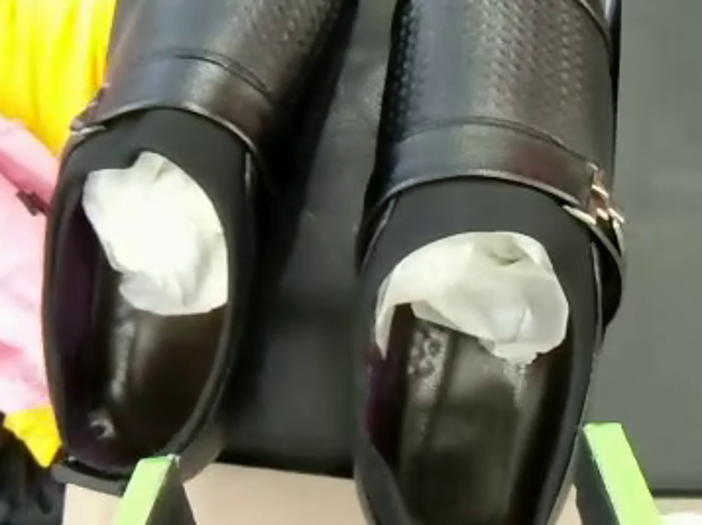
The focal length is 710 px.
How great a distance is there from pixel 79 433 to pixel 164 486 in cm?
10.6

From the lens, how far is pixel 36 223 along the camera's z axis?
640 millimetres

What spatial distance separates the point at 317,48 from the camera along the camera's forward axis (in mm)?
245

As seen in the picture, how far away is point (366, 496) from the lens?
19.8cm

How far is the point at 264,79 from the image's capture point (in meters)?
0.219

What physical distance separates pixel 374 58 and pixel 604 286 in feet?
0.450

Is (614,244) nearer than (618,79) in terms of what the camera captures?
Yes

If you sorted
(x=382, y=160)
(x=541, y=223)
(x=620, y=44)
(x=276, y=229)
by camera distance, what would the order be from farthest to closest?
(x=620, y=44) → (x=276, y=229) → (x=382, y=160) → (x=541, y=223)

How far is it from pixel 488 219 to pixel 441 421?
0.198ft

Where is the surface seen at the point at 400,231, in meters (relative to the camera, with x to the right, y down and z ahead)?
(0.013, -0.009, 0.193)

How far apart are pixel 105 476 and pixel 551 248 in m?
0.146

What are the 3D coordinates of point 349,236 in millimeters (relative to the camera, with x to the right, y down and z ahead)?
(-1, -10, 288)

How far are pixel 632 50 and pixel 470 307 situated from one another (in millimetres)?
150

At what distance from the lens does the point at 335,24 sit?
0.255 metres

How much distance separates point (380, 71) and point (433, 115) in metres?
0.081

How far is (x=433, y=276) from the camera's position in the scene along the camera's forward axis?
0.197m

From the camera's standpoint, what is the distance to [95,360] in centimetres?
24.8

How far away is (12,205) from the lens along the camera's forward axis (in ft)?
2.072

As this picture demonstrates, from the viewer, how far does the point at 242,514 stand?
1.149 ft

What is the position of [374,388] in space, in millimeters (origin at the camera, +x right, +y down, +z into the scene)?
(7, 36, 200)

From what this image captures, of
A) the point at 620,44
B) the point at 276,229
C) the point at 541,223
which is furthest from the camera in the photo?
the point at 620,44

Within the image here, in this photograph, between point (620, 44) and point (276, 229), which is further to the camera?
point (620, 44)
